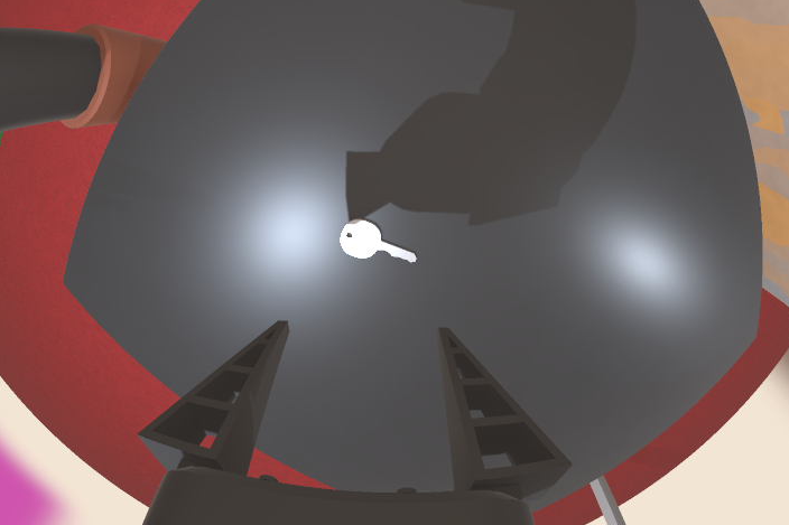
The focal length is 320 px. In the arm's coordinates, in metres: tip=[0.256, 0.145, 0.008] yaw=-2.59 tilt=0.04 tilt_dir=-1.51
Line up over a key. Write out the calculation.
Key: at (369, 241)
Going straight down, the gripper lands at: (369, 258)
Gap right in the image ≈ -0.001 m
Gap up in the image ≈ 0.014 m
Image right, in the arm's axes = (cos(yaw), sin(yaw)) = (cos(-2.59), sin(-2.59)) = (-0.852, -0.524)
Image up, in the arm's axes = (-sin(yaw), cos(yaw)) = (0.524, -0.852)
Move = gap right · image right + gap up · image up = -0.001 · (-0.852, -0.524) + 0.014 · (0.524, -0.852) = (0.008, -0.011) m
New position = tip + move = (0.256, 0.145) + (0.008, -0.011) = (0.264, 0.134) m
Length of the move = √(0.008² + (-0.011)²) = 0.014 m
Lined up to begin with (within 0.02 m)? 0.014 < 0.02, so yes
